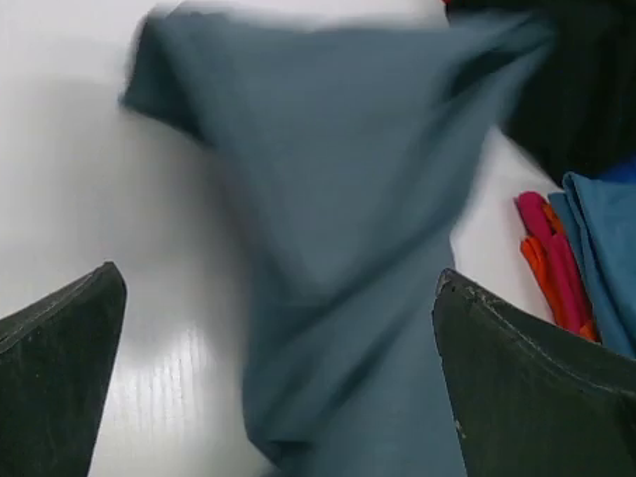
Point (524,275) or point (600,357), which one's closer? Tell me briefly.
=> Point (600,357) is closest.
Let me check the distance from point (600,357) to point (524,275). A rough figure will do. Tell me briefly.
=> Estimated: 44 centimetres.
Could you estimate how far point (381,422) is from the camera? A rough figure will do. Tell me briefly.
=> 28 centimetres from the camera.
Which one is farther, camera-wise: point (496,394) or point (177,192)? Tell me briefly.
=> point (177,192)
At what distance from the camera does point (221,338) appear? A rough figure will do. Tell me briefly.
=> 31 centimetres.
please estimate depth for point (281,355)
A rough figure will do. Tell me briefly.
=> I'd estimate 30 centimetres.
